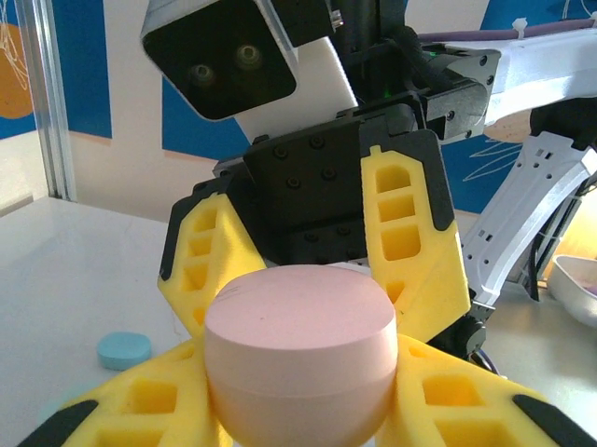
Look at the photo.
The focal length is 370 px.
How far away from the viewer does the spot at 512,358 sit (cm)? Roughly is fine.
It's roughly 55 cm from the lens.
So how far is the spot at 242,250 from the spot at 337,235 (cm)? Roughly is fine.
Just about 5 cm.
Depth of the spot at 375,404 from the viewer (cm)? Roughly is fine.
It's 6 cm away.
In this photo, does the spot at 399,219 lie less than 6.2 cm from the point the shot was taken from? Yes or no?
no
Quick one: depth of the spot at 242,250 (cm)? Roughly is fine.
It's about 14 cm away.
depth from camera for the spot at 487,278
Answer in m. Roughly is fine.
0.40 m from the camera.
